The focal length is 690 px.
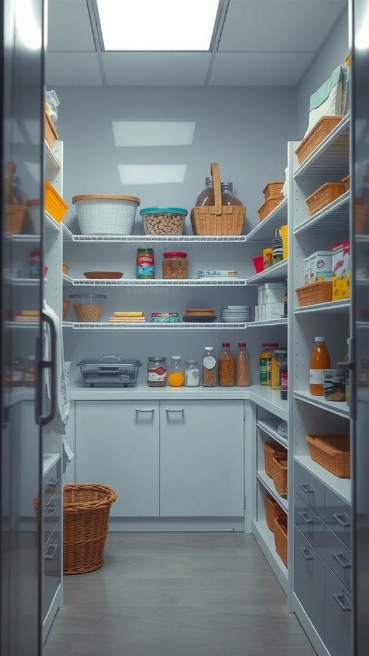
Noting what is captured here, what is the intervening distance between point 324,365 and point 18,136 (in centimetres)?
161

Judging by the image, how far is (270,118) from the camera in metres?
4.39

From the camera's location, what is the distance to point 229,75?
13.8 ft

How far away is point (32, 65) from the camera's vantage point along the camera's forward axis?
160cm

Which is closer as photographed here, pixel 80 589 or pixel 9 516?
pixel 9 516

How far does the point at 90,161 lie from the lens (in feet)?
14.4

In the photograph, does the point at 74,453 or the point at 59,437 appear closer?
the point at 59,437

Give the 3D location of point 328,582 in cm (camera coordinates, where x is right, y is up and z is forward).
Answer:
(48, -84, 227)

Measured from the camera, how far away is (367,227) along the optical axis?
167 centimetres

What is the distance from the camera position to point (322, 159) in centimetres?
260

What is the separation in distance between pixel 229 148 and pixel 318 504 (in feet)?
8.74

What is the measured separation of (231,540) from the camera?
378cm

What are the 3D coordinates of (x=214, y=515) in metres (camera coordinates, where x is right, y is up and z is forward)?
(0.17, -1.06, 3.90)

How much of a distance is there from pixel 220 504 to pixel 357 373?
237 centimetres

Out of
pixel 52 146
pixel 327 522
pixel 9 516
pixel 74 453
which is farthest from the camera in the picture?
pixel 74 453

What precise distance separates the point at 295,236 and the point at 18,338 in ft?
5.42

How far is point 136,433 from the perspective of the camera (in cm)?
389

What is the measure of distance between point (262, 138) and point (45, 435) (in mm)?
2554

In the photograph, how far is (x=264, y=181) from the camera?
174 inches

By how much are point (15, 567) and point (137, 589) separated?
1.65m

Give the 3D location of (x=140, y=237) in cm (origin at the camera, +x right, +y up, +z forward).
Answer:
(-26, 53, 408)

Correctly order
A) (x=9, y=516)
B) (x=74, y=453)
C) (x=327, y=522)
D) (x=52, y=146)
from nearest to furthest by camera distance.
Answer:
(x=9, y=516) < (x=327, y=522) < (x=52, y=146) < (x=74, y=453)
